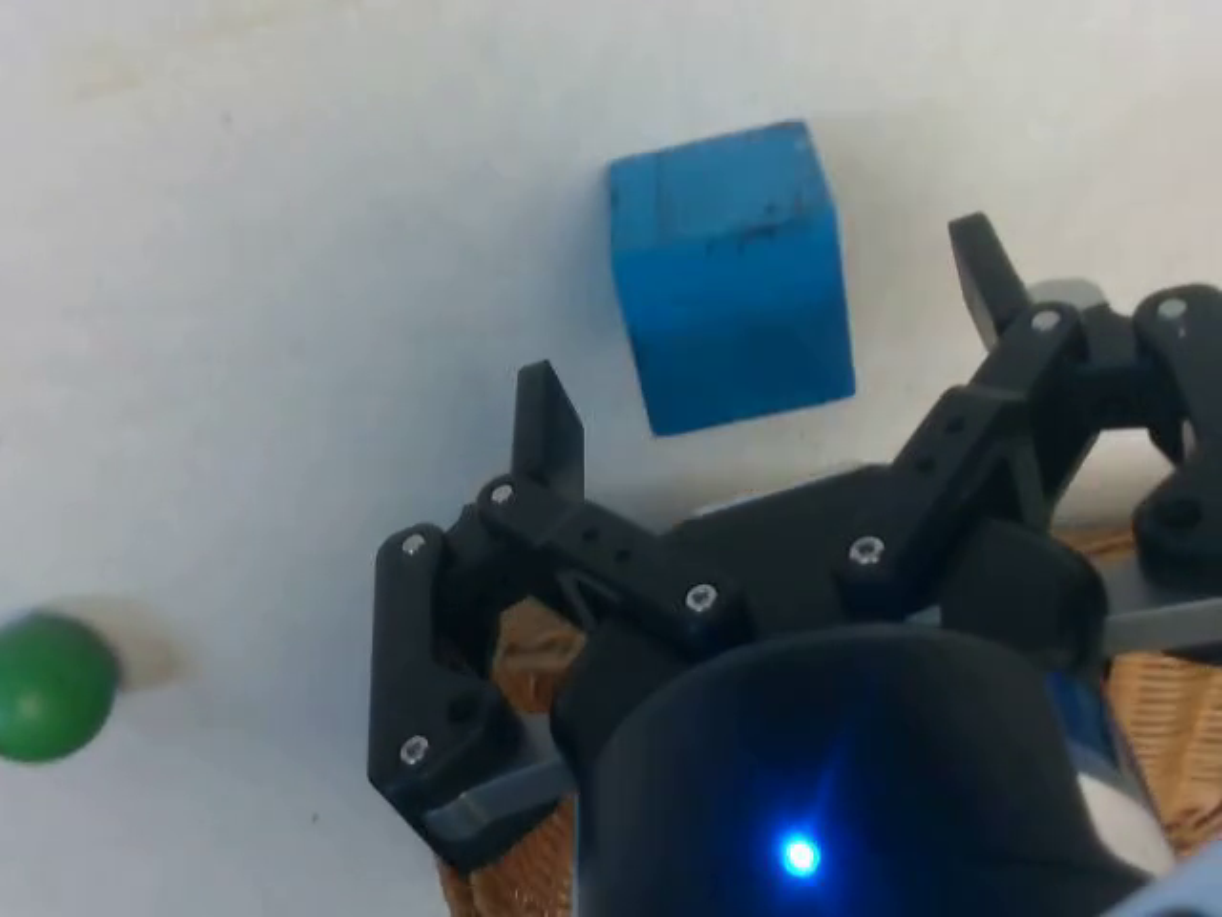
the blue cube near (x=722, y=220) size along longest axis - 6.7 centimeters
